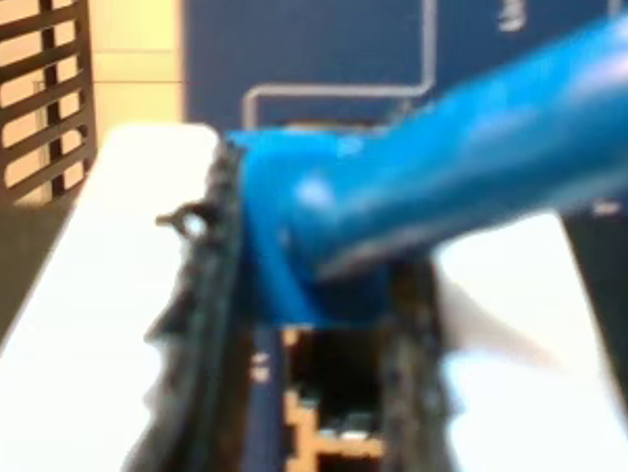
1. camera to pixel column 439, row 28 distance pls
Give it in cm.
~10.6 centimeters.
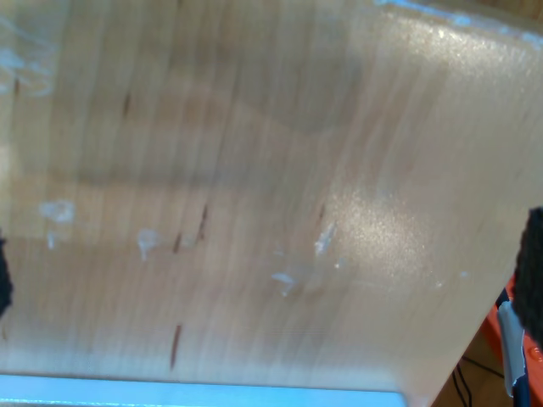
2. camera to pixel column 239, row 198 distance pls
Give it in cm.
~10.8 centimeters.
